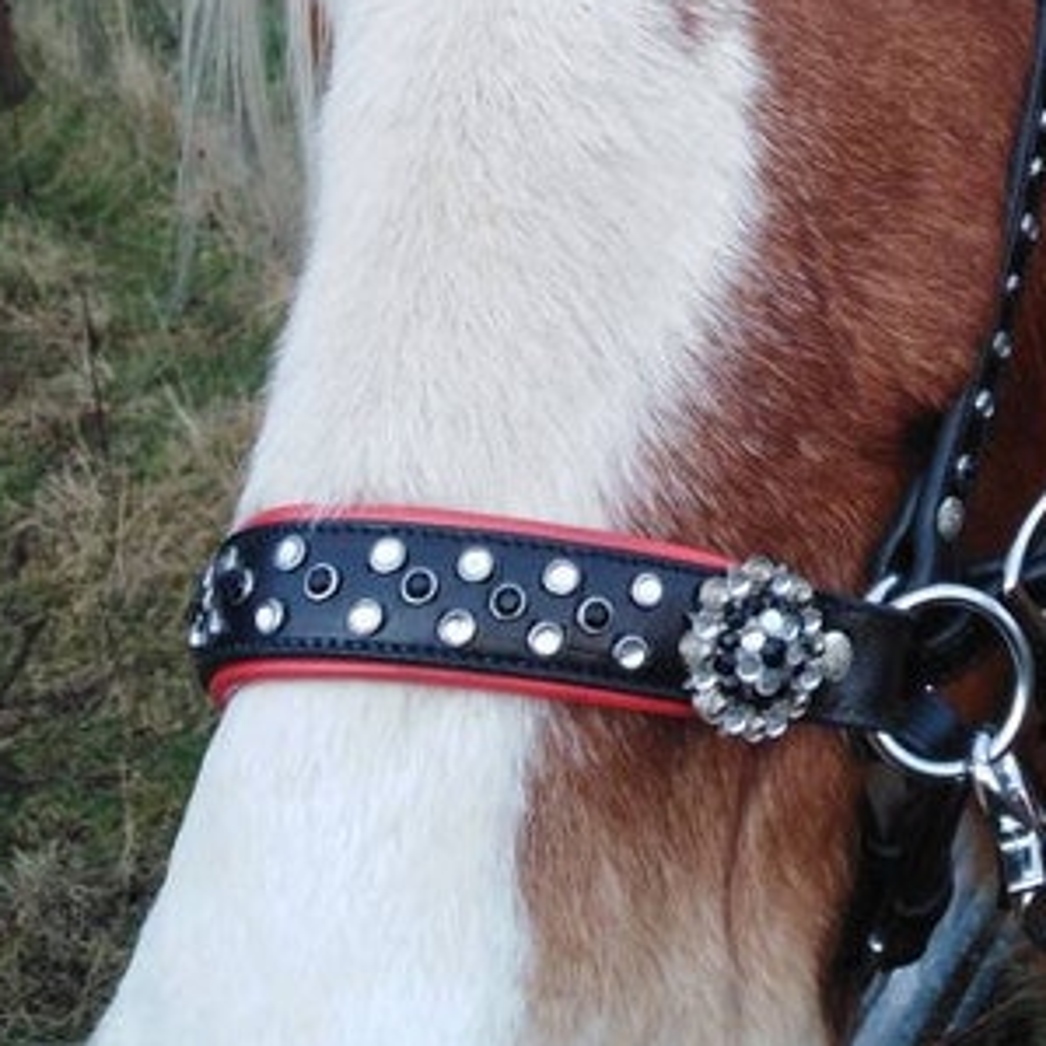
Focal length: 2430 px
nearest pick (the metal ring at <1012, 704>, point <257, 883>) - point <257, 883>
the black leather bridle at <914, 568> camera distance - 65.3 cm
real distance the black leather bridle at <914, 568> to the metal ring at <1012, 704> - 5.6 cm
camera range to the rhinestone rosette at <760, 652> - 61.8 cm
